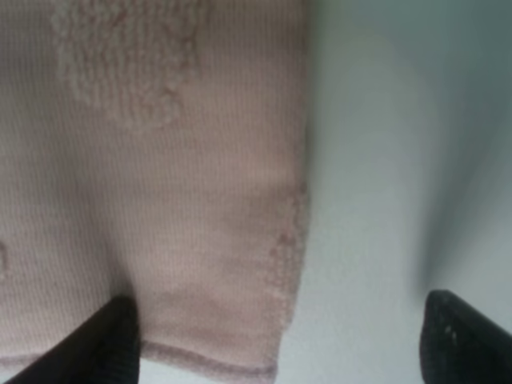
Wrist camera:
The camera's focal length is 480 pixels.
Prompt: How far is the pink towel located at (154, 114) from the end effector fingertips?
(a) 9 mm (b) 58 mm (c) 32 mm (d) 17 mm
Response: b

